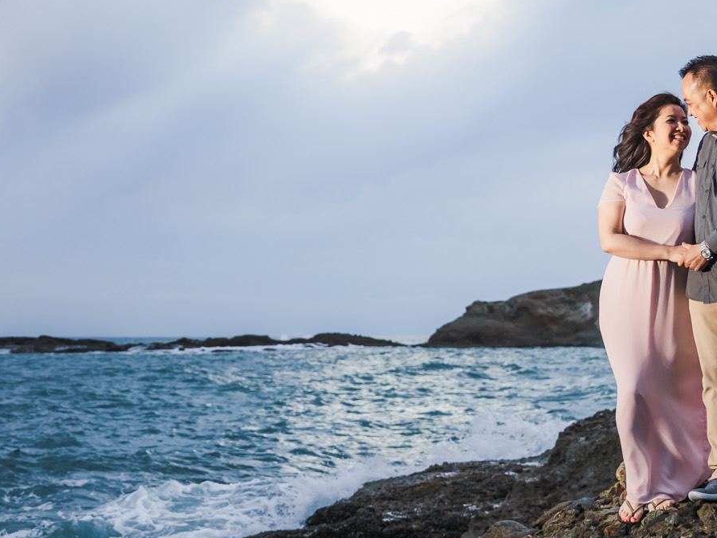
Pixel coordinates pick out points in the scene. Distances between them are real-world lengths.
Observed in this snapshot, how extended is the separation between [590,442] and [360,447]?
21.9 ft

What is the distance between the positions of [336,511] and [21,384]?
2034 cm

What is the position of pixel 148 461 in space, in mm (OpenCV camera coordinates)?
(-3688, 3354, 13816)

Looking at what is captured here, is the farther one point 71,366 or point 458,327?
point 458,327

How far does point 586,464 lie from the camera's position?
9482 millimetres

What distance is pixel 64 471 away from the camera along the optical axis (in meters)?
13.0

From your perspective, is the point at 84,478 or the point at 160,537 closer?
the point at 160,537

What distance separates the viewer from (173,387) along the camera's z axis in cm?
2623

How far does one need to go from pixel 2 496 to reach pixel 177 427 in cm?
594

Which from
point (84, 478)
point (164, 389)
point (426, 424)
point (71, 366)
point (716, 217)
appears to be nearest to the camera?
point (716, 217)

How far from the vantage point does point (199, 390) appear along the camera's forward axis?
81.9ft

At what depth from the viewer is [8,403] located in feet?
67.7

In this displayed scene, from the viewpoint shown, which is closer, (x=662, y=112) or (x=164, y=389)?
(x=662, y=112)

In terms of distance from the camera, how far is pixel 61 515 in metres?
10.4

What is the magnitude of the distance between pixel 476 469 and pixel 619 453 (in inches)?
124

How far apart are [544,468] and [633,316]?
19.6 ft

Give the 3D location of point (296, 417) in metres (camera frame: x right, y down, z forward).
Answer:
(-1.55, 3.61, 19.51)

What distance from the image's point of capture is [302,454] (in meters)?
14.9

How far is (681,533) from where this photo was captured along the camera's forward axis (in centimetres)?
408

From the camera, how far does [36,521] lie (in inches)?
400

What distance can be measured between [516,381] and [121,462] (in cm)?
1877

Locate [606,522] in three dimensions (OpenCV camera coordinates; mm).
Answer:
(1374, 1423, 4637)

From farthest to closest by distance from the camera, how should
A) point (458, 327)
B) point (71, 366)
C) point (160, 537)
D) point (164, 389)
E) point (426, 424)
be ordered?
point (458, 327) → point (71, 366) → point (164, 389) → point (426, 424) → point (160, 537)
